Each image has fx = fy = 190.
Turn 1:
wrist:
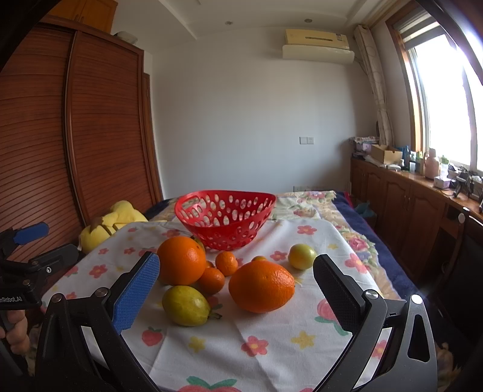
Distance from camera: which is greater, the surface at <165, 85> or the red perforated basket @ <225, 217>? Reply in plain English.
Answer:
the surface at <165, 85>
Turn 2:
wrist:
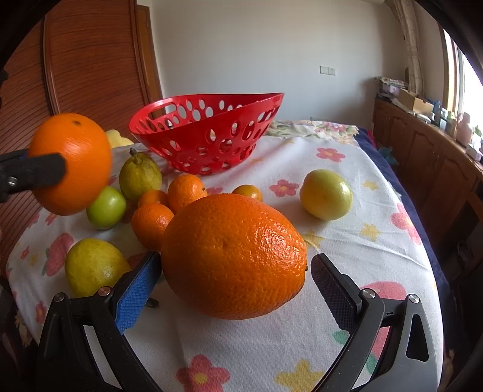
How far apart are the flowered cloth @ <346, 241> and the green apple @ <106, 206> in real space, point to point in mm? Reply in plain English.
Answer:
About 257 millimeters.
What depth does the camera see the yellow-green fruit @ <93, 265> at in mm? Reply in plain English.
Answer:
About 93 millimeters.
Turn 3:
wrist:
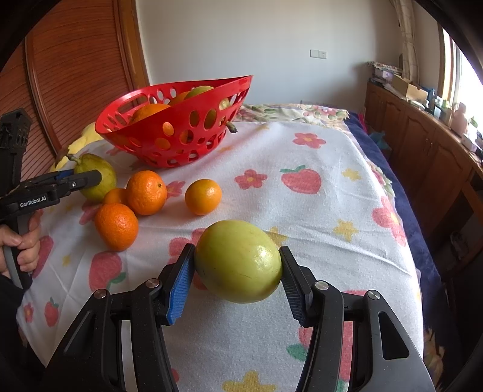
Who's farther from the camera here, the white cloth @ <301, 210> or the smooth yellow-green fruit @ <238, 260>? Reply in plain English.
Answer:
Looks like the white cloth.
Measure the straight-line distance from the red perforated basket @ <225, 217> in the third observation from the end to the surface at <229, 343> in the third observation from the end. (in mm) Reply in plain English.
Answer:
They're about 372 millimeters apart.
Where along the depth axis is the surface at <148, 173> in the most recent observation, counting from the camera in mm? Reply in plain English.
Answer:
The surface at <148, 173> in the most recent observation sits about 169 millimeters away.
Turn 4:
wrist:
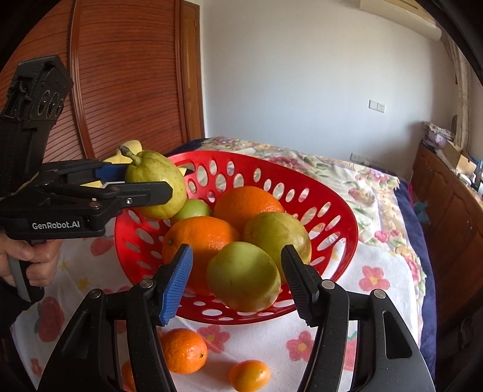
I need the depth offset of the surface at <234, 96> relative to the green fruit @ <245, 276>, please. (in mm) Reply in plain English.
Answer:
Close to 1762 millimeters.
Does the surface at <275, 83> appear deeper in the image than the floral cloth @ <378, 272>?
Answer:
yes
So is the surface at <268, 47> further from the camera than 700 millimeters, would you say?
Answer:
yes
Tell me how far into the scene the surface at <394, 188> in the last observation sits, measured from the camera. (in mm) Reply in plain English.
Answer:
It's about 814 millimeters away.
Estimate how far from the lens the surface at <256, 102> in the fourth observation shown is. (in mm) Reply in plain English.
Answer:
Roughly 1810 millimeters.
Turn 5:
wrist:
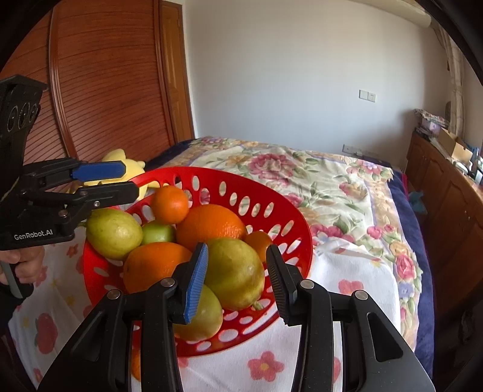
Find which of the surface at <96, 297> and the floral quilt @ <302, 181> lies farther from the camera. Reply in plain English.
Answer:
It's the floral quilt @ <302, 181>.
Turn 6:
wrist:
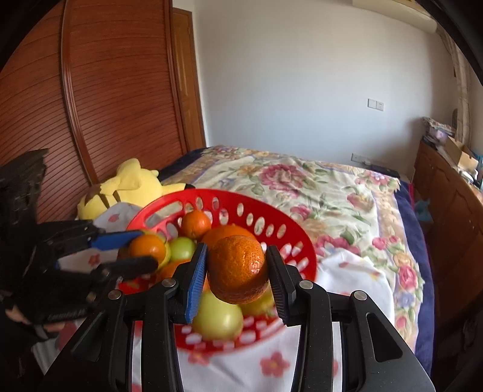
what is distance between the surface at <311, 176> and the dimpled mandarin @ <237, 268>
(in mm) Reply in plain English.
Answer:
Just about 1011 millimeters.
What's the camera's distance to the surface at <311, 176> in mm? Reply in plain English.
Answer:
Roughly 997 millimeters.
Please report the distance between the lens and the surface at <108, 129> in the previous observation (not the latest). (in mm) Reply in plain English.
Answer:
Its depth is about 727 millimeters.
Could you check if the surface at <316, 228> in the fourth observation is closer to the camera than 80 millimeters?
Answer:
no
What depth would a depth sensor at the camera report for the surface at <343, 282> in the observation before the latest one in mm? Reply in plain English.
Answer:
The surface at <343, 282> in the observation before the latest one sits about 197 millimeters away.
